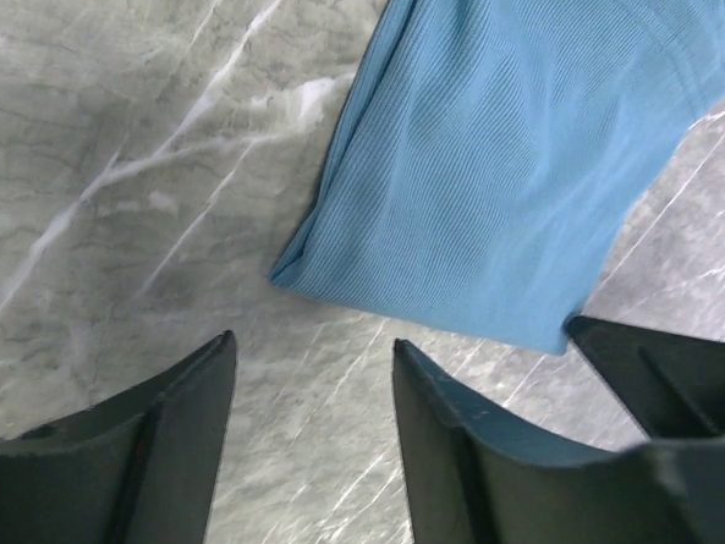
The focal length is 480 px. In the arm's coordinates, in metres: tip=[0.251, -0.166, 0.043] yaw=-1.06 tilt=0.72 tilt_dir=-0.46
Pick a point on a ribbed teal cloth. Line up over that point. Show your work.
Ribbed teal cloth: at (509, 121)
Going straight down, the gripper lands at: (261, 302)
Error right in the picture ≈ 0.095 m
Error up in the picture ≈ 0.058 m
Picture right, in the arm's axes = (cos(yaw), sin(yaw)) = (cos(-1.06), sin(-1.06)) = (0.489, -0.872)
Picture up, in the arm's axes = (-sin(yaw), cos(yaw)) = (0.872, 0.489)
Move = error right × picture right + error up × picture up = 0.095 × (0.489, -0.872) + 0.058 × (0.872, 0.489) = (0.097, -0.054) m
Target = tip + move = (0.251, -0.166) + (0.097, -0.054) = (0.348, -0.220) m
Length of the move = √(0.097² + (-0.054)²) = 0.111 m
Already lined up (within 0.02 m)? 0.111 ≥ 0.02, so no
